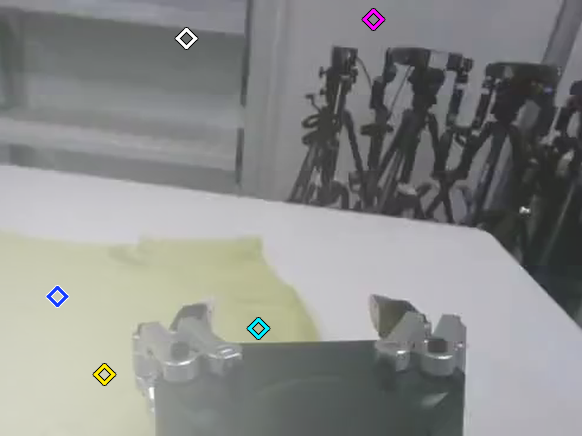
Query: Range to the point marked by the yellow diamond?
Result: around 29.2 cm
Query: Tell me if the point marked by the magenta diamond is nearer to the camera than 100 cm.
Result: no
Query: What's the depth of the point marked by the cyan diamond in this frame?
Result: around 36.2 cm
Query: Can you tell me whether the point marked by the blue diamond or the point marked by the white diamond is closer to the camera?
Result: the point marked by the blue diamond
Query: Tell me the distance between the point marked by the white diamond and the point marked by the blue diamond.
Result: around 122.1 cm
